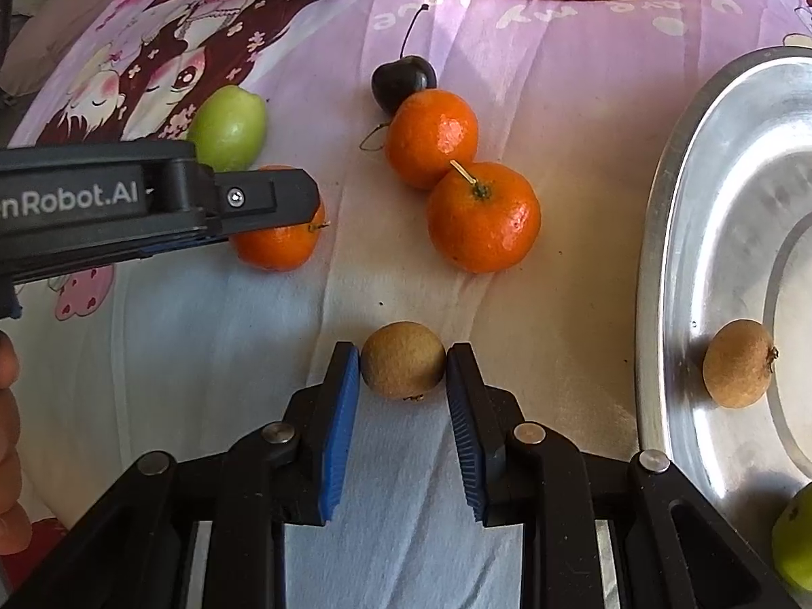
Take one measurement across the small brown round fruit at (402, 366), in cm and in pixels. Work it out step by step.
True size ≈ 2.3 cm
Endpoints: (402, 399), (404, 322)
Apparent size = sqrt((404 - 402)^2 + (399 - 322)^2) = 77 px
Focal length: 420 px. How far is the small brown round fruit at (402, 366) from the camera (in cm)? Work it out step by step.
Distance from the camera = focal length * true size / apparent size = 420 * 2.3 / 77 = 12.5 cm
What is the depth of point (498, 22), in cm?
18.5
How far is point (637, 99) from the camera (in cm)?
14.6
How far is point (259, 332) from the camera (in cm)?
15.5
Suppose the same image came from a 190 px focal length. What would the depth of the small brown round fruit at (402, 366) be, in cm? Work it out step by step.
Distance from the camera = focal length * true size / apparent size = 190 * 2.3 / 77 = 5.7 cm
